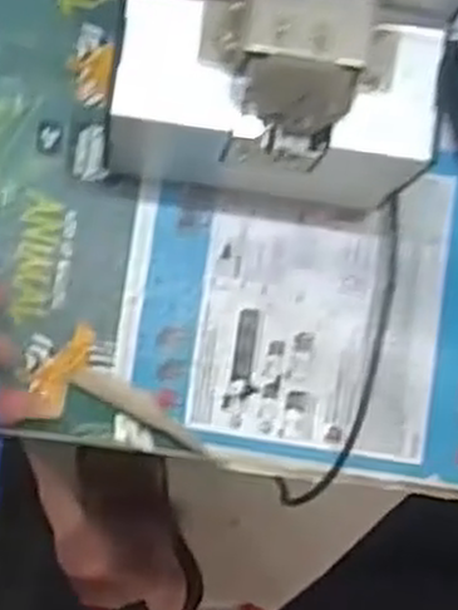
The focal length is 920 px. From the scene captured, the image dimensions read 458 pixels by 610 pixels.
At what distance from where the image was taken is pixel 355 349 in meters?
0.426

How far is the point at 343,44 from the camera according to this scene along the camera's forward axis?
337 mm

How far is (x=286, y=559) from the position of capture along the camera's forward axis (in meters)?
1.083

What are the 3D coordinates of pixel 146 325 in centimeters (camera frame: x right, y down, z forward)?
(-3.7, 0.9, 41.3)

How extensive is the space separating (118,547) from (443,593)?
0.388 m

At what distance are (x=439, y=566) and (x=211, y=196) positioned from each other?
17.91 inches

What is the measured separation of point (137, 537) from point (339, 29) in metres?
0.777

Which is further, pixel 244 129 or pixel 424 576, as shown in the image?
pixel 424 576

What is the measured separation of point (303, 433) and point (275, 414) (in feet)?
0.050

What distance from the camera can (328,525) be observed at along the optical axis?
1.065 m

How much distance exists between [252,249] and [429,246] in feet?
0.269

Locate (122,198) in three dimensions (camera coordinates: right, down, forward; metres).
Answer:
(-0.049, -0.048, 0.422)

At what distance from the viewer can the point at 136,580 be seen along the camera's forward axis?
977 millimetres

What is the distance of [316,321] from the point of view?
1.390ft

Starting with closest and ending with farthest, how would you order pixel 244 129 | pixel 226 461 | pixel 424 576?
pixel 244 129, pixel 226 461, pixel 424 576

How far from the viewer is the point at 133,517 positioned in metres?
1.023

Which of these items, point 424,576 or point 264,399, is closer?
point 264,399

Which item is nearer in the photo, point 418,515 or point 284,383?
point 284,383

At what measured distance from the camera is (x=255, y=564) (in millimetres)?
1096

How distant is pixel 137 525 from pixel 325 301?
2.169 ft

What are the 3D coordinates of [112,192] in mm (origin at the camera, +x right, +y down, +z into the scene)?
(-54, -51, 422)

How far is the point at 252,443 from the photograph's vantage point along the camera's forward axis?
0.413 metres

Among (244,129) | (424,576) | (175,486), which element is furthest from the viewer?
(175,486)
